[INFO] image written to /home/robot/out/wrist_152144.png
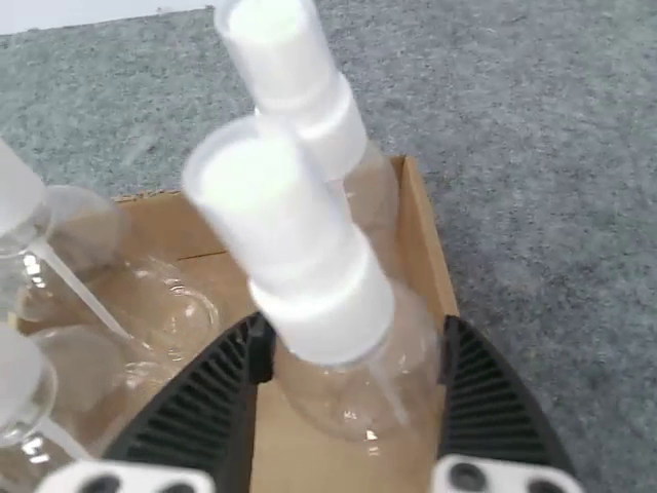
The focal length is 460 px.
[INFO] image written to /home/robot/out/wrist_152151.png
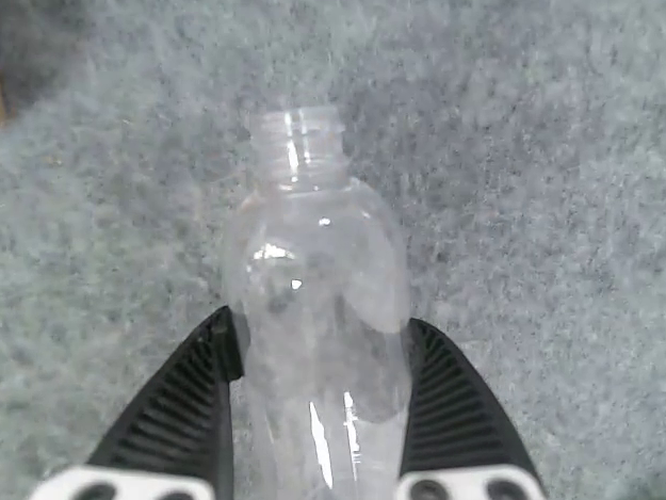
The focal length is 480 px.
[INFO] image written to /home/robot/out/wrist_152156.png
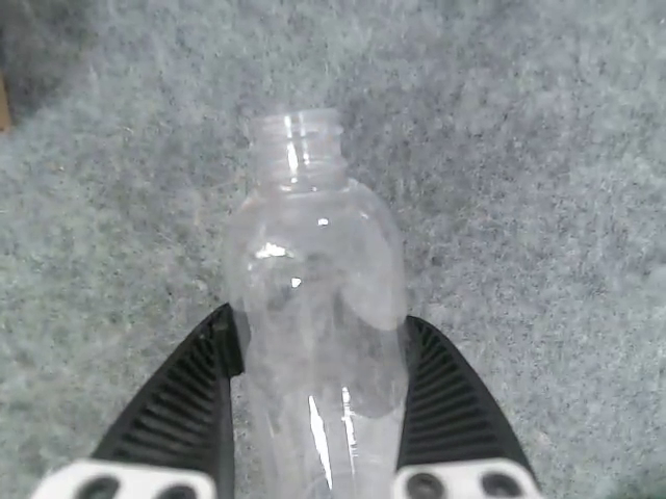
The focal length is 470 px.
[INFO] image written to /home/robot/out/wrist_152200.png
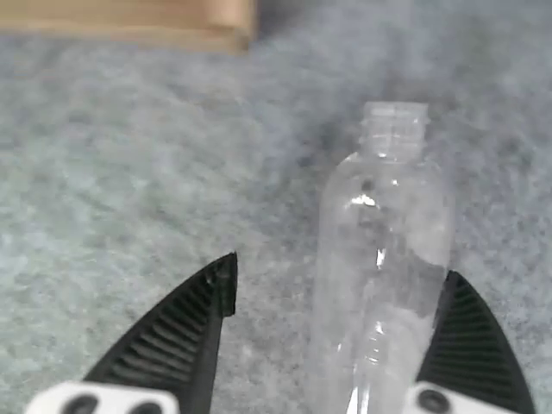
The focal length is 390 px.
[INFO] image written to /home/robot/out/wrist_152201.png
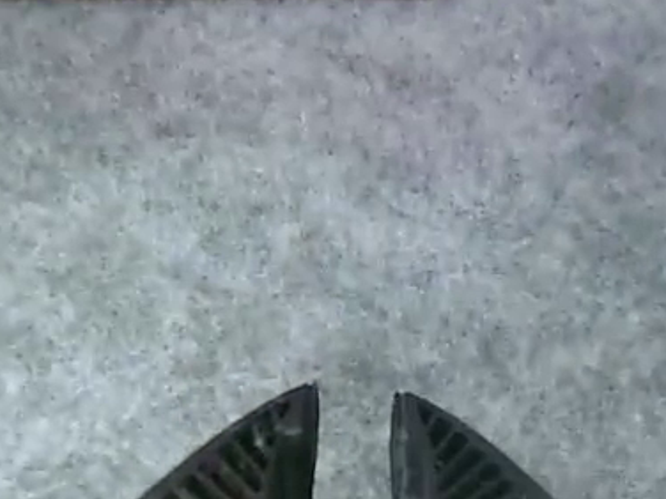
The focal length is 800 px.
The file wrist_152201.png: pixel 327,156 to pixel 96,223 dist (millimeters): 49
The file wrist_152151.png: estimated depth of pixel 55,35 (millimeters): 155
